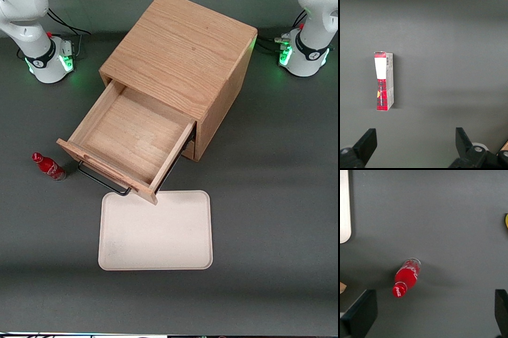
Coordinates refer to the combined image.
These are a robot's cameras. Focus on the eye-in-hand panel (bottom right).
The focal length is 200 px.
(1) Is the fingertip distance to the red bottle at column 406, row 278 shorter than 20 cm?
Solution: nope
